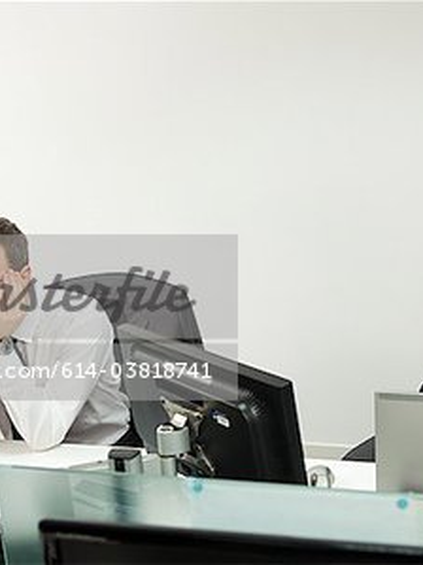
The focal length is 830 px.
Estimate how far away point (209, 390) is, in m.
1.40
